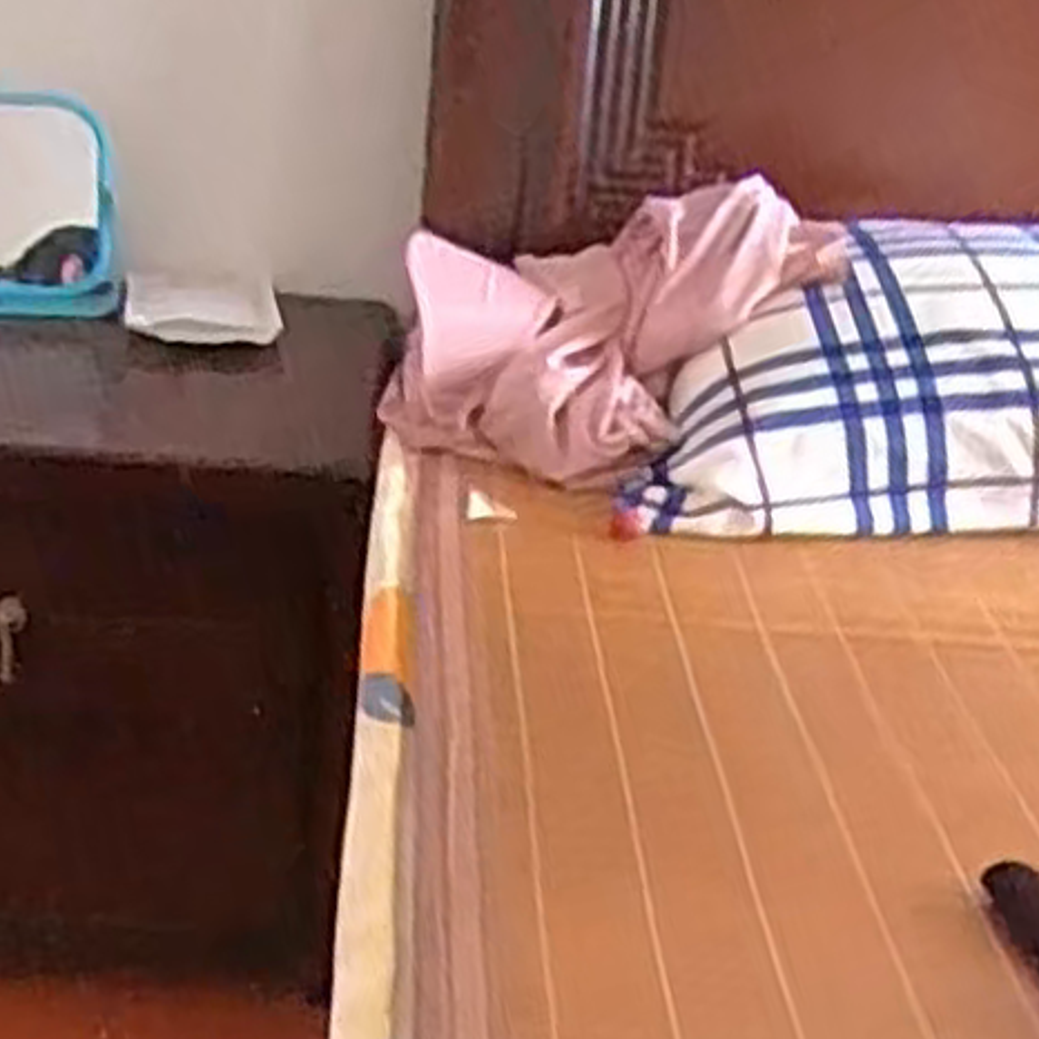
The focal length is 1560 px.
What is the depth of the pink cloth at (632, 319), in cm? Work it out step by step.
Endpoints: (405, 340), (847, 263)
Actual size ≈ 33.1 cm
Apparent size = √((847 − 405)² + (340 − 263)²) = 449 px
Depth = focal length × actual size / apparent size = 1560 × 33.1 / 449 = 115.0 cm
